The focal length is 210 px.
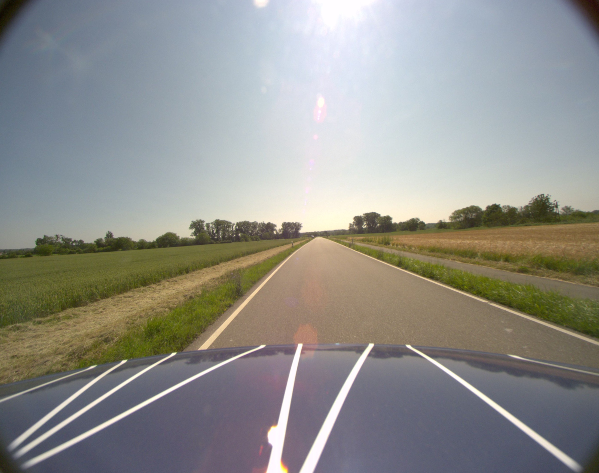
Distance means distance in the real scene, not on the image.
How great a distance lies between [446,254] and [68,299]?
19.6 meters

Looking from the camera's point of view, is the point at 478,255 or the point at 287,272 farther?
the point at 478,255

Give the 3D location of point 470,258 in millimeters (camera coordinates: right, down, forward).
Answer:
(9554, 1093, 11862)

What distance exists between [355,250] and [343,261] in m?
7.45

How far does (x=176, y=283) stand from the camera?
1195 cm

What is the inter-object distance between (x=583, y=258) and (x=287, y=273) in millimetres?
10785

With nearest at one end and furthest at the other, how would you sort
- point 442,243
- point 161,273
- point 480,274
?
point 480,274, point 161,273, point 442,243

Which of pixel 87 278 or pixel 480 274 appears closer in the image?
pixel 480 274

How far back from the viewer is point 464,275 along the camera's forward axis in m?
7.94

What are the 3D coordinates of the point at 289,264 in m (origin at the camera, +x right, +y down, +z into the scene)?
(-0.65, 1.51, 12.34)

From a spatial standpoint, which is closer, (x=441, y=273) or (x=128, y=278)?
(x=441, y=273)

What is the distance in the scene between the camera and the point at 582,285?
20.9ft

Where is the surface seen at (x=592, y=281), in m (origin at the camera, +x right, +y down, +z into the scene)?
(9.18, 1.35, 6.61)

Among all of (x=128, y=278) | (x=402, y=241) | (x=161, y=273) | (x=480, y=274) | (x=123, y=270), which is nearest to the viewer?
(x=480, y=274)

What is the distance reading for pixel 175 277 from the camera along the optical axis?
13948mm

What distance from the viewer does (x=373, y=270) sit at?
973 cm

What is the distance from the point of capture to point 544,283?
711cm

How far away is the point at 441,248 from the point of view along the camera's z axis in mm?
15444

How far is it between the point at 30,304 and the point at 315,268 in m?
10.7

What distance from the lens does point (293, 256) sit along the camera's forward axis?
55.0 ft

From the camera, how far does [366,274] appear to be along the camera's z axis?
28.7 ft

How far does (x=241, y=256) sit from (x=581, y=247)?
2617cm

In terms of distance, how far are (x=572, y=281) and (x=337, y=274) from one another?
746 cm
